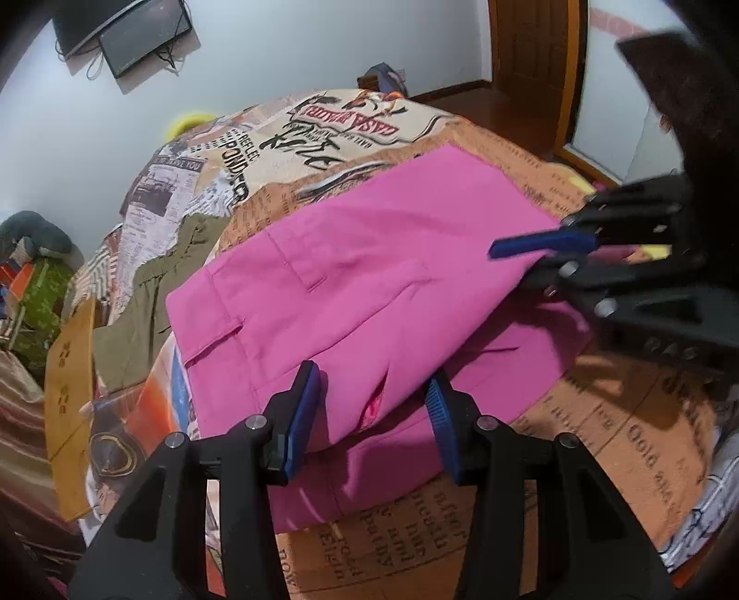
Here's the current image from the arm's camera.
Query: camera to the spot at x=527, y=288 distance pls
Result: 11.3 cm
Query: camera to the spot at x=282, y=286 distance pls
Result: 17.2 cm
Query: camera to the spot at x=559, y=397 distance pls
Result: 10.7 cm
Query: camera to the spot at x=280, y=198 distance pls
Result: 29.9 cm
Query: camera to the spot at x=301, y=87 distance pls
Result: 117.7 cm
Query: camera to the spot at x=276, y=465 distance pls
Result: 6.1 cm
